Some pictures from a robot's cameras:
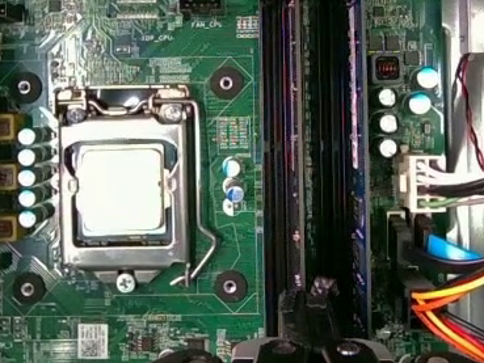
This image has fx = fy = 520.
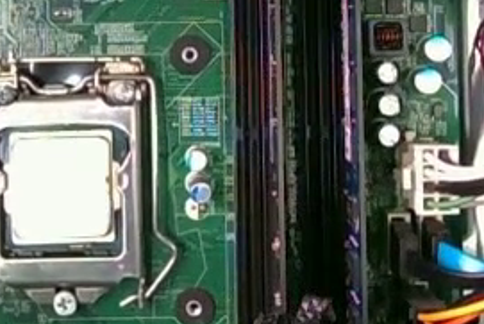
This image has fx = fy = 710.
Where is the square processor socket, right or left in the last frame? left
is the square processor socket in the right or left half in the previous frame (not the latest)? left
